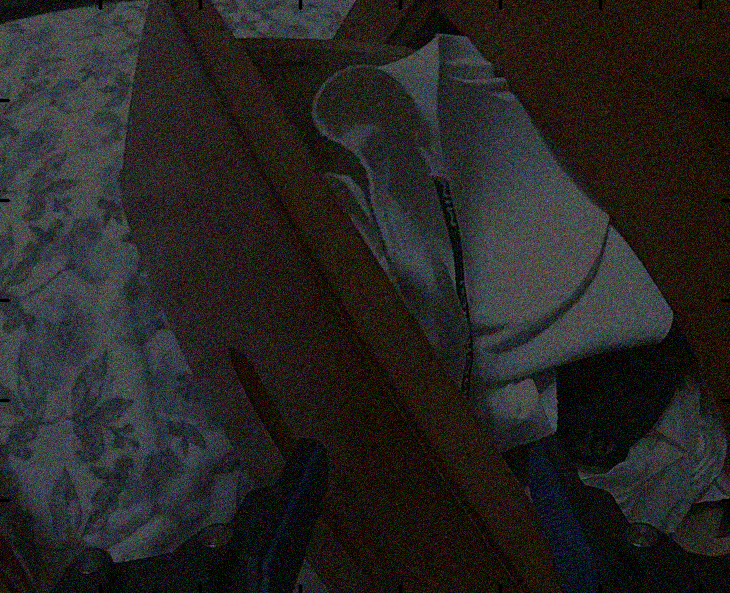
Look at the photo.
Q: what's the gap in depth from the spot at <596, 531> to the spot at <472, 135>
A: roughly 122mm
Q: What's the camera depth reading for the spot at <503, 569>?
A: roughly 84mm
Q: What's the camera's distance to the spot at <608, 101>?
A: roughly 180mm
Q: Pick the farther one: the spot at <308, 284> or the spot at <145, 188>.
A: the spot at <145, 188>
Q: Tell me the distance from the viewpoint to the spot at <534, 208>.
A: roughly 184mm
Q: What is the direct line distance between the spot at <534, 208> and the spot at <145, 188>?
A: roughly 182mm
